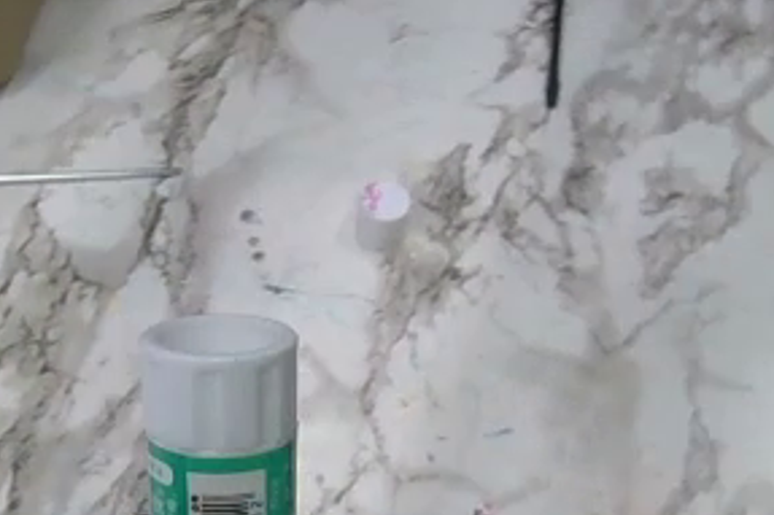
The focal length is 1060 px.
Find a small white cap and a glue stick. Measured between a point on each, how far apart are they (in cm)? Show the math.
Small white cap: at (384, 203), depth ~ 41.3 cm
Glue stick: at (217, 370), depth ~ 12.4 cm
Offset across the image ~ 9.2 cm
Depth offset = 41.3 - 12.4 = 28.9 cm
Straight-line distance = sqrt(offset across the image**2 + depth offset**2) = sqrt(9.2**2 + 28.9**2) = 30.3 cm
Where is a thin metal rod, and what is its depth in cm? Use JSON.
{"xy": [138, 173], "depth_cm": 44.0}
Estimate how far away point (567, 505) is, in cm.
38.4
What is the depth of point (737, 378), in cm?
40.9
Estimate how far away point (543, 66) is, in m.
0.474
